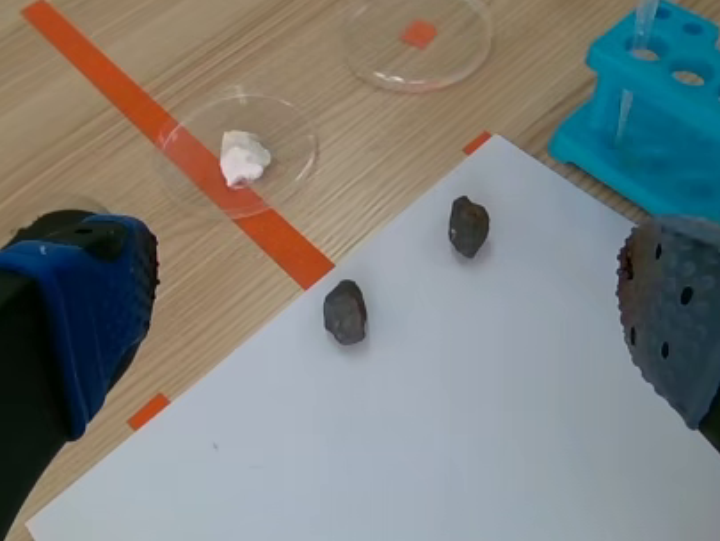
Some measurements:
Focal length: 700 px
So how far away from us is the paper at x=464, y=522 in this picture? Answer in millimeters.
About 278 mm
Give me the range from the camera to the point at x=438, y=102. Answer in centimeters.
About 39.7 cm
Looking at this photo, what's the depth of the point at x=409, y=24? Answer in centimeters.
About 43.2 cm
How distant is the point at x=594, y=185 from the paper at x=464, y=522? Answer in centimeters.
About 17.9 cm
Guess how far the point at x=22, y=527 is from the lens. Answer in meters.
About 0.288 m
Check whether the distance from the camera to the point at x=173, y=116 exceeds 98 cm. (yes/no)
No
